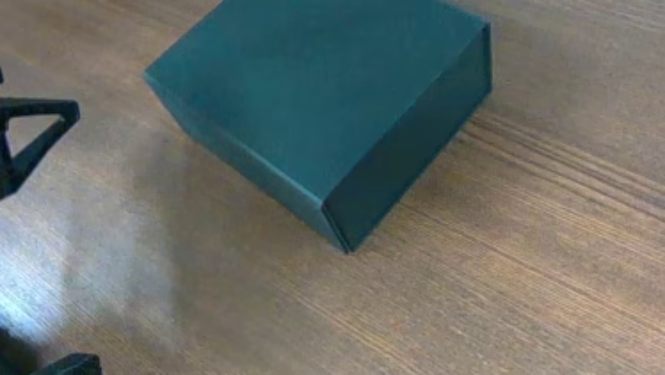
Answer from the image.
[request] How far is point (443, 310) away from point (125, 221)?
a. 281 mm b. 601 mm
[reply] a.
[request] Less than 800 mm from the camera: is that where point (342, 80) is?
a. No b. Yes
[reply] b.
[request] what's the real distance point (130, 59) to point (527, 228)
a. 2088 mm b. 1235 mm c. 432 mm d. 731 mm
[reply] c.
